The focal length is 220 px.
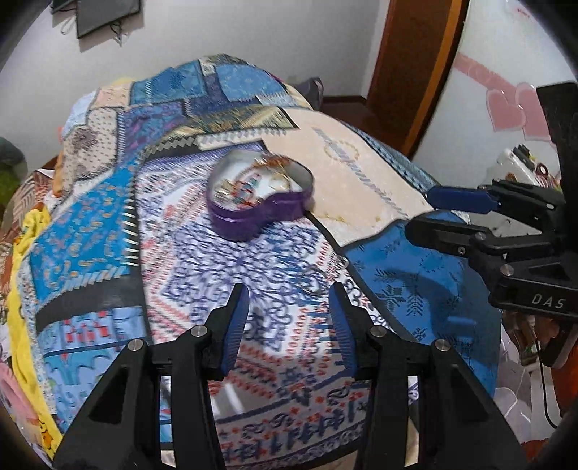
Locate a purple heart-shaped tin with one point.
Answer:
(258, 197)

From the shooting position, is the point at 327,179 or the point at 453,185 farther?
the point at 453,185

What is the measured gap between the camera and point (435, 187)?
0.143 meters

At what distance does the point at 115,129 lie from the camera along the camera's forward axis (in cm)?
40.0

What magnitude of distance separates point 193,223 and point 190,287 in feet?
0.203

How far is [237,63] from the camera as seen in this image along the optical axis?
1.969ft

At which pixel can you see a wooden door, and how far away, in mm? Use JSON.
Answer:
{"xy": [412, 68], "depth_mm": 1207}

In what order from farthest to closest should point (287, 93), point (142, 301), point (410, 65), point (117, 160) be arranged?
point (410, 65) > point (287, 93) > point (117, 160) > point (142, 301)

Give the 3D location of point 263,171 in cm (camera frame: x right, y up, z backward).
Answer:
(-2.6, 6.1, -21.1)

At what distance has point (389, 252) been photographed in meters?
0.179

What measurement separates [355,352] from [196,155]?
26.8cm

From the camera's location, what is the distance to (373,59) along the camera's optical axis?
1.499 m

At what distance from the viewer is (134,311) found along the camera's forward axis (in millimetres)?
137

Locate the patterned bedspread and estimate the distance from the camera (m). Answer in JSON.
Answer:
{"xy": [202, 260], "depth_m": 0.170}

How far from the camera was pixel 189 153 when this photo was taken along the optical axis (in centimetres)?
24.8

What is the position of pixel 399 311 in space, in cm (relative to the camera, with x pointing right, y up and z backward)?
(7.8, -5.6, -13.7)

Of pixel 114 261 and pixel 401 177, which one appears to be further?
pixel 401 177

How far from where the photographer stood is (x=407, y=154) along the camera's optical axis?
110.0 centimetres

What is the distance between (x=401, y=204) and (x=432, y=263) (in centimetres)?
10.0

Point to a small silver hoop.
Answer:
(313,286)

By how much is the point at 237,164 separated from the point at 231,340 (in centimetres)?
17.8
